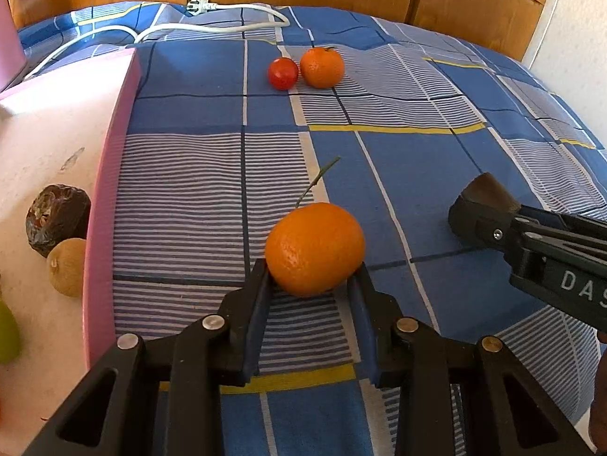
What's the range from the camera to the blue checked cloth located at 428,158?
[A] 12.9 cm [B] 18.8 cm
[B] 18.8 cm
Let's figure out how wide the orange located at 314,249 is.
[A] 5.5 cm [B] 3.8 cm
[B] 3.8 cm
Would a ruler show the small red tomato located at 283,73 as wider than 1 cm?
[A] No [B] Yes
[B] Yes
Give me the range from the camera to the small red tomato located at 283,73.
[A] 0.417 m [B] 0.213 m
[B] 0.213 m
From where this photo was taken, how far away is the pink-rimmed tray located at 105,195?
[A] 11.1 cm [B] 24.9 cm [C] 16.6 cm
[A] 11.1 cm
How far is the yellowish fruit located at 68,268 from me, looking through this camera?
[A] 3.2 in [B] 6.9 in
[A] 3.2 in
